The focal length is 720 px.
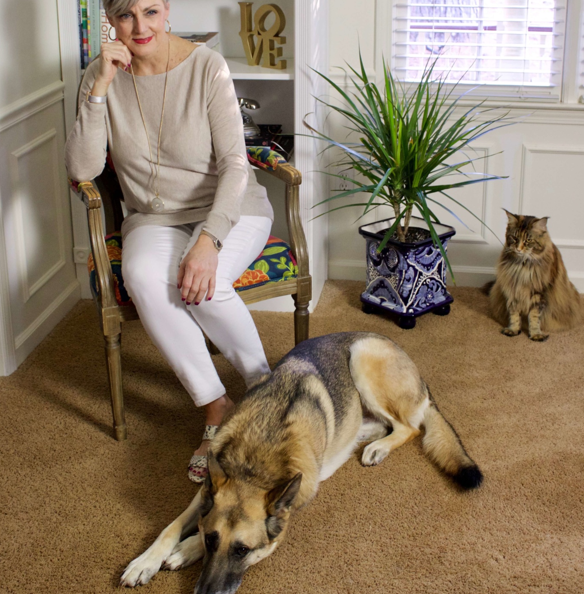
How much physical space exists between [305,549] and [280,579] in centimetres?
12

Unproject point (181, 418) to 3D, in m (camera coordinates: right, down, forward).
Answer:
(-0.35, 0.39, 2.33)

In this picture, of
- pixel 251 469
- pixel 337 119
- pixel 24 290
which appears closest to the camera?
pixel 251 469

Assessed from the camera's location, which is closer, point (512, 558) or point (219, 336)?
point (512, 558)

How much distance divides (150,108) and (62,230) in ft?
3.37

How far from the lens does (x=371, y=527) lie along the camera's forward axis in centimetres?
187

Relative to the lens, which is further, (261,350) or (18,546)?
(261,350)

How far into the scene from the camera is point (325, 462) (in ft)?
6.42

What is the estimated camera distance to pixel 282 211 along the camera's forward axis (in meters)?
3.16

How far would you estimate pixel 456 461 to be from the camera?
6.50 ft

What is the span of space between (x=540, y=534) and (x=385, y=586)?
0.45 metres

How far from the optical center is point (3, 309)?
250 cm

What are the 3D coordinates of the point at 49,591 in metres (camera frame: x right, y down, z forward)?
(-0.56, 0.67, 1.66)

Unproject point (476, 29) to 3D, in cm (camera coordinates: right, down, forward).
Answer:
(76, -110, 299)

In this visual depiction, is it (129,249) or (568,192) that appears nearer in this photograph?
(129,249)

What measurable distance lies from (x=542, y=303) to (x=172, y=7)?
195 cm

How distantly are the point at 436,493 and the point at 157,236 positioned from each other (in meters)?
1.08

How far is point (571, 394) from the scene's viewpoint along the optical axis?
2.45 m

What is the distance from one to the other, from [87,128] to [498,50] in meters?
1.81

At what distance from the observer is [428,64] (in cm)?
308

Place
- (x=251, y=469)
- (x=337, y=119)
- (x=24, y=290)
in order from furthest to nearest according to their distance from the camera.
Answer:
(x=337, y=119) > (x=24, y=290) > (x=251, y=469)

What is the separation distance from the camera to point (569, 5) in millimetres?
2906

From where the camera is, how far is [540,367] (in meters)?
2.62
